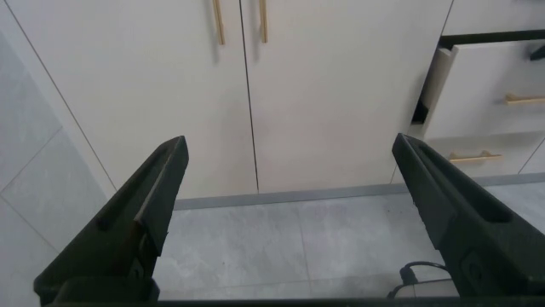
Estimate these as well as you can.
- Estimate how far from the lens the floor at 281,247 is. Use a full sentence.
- The floor at 281,247 lies at roughly 0.843 metres from the camera.
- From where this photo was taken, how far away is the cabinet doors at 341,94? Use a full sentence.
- The depth of the cabinet doors at 341,94 is 0.650 metres.
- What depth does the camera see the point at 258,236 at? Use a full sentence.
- The estimated depth of the point at 258,236 from the camera is 0.875 metres.
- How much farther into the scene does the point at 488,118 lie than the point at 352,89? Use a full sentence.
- The depth of the point at 488,118 minus the depth of the point at 352,89 comes out to 0.104 metres.
